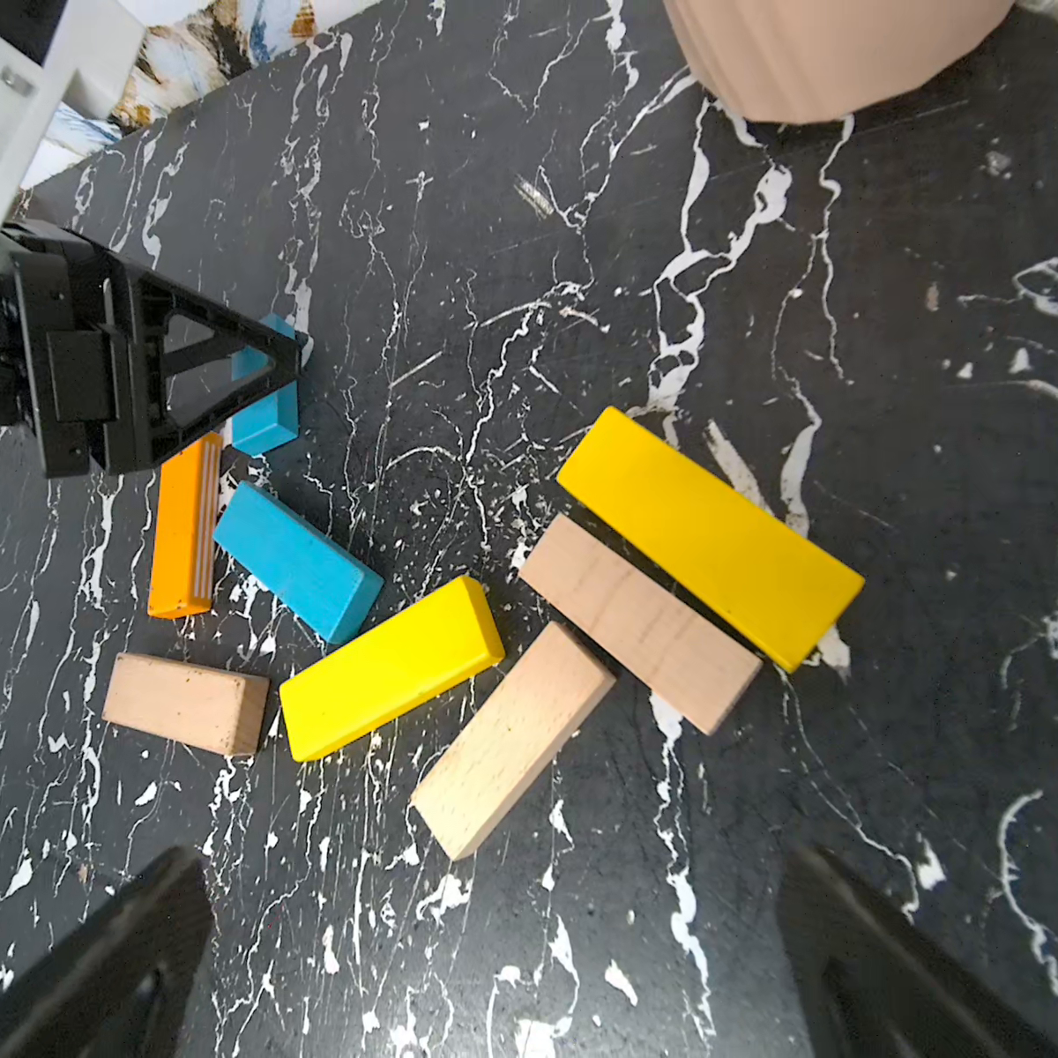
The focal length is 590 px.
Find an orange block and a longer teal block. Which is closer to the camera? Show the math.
Orange block: at (185, 528), depth: about 28.9 cm
Longer teal block: at (297, 561), depth: about 25.0 cm
Depths: 25.0 < 28.9
Answer: longer teal block
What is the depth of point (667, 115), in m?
0.24
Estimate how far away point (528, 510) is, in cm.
22.4
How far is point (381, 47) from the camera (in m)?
0.34
